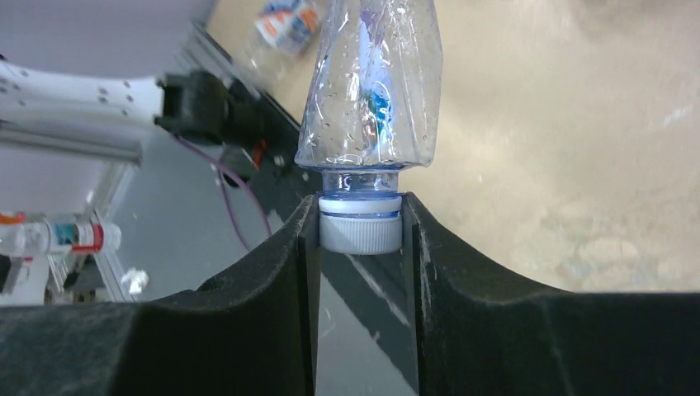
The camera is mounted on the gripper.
Prompt: How much distance separates the camera from the spot at pixel [476, 19]?
Response: 18.9 in.

Prompt: How much distance separates the camera from the spot at pixel [658, 96]?
Response: 13.5 in.

Prompt: How much distance separates the camera from the spot at pixel [665, 167]?
Response: 12.7 in.

